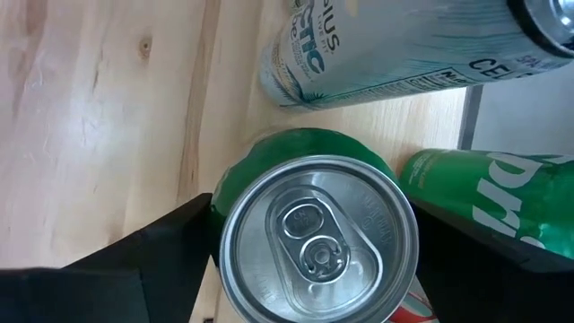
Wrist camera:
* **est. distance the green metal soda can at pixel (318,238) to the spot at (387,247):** 0.8 in
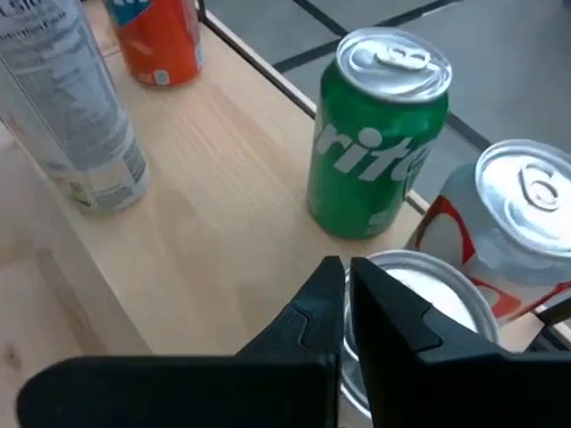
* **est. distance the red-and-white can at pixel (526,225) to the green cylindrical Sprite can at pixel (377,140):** 2.9 in
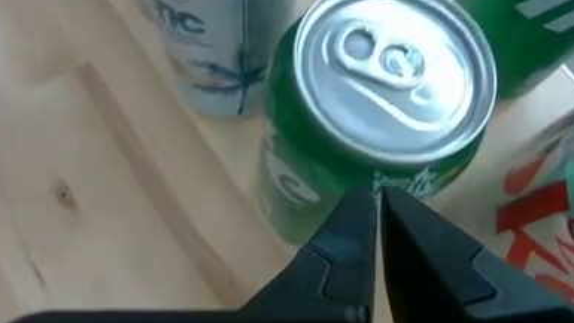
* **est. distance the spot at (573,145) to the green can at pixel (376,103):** 2.6 in
